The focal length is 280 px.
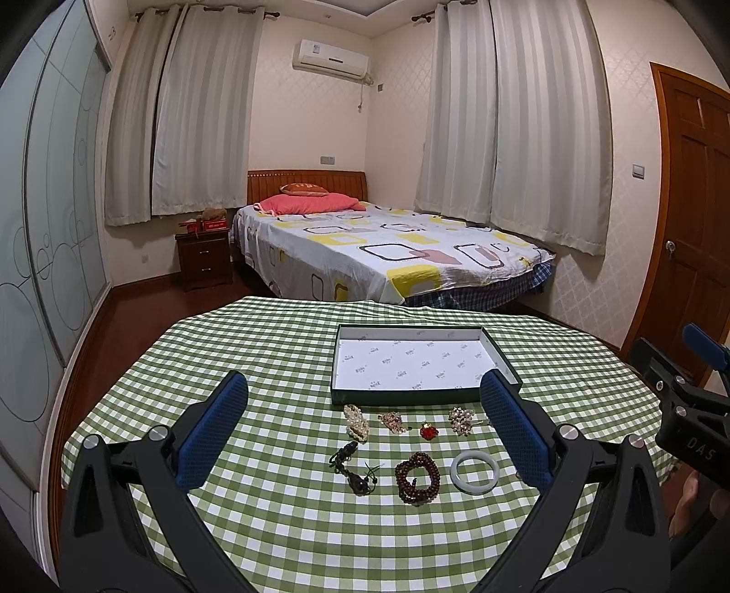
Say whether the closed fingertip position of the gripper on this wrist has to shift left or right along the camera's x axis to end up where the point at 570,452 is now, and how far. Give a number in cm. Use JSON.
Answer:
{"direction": "right", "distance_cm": 5.9}

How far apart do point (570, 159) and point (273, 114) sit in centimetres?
257.7

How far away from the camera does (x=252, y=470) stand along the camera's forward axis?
0.289 m

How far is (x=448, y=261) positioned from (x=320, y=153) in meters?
2.296

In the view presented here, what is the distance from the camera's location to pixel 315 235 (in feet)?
4.264

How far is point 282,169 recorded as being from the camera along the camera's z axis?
2530 millimetres

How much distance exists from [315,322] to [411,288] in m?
0.346

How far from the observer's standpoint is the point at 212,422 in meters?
0.080

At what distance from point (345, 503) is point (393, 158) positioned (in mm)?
2954

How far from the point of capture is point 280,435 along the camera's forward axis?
13.90 inches

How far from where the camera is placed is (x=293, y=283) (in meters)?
1.361

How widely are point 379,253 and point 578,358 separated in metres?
0.753

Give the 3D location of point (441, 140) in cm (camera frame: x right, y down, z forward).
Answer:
(65.0, -131.1, 207.6)

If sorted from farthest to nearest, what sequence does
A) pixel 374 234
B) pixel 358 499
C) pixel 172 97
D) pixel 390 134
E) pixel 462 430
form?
1. pixel 390 134
2. pixel 172 97
3. pixel 374 234
4. pixel 462 430
5. pixel 358 499

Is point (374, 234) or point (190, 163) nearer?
point (374, 234)

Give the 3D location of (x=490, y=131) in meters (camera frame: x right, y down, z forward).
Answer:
(0.929, -1.210, 1.674)

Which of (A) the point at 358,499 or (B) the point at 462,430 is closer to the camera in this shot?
(A) the point at 358,499

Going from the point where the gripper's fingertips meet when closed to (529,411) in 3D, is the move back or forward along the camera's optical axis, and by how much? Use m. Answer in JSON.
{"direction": "back", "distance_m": 0.051}

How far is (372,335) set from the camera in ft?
1.988

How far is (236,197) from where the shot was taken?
2.235m

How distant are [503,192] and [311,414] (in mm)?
1978

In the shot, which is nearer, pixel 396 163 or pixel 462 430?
pixel 462 430

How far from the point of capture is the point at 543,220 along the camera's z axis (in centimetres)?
152.2

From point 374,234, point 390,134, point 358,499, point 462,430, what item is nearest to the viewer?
point 358,499

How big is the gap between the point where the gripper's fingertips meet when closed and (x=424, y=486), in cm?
26.5

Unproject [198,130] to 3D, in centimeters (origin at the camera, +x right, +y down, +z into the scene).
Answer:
(-143.4, -141.3, 180.1)

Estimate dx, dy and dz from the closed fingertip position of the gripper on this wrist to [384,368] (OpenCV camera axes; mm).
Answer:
(37, 103, 387)
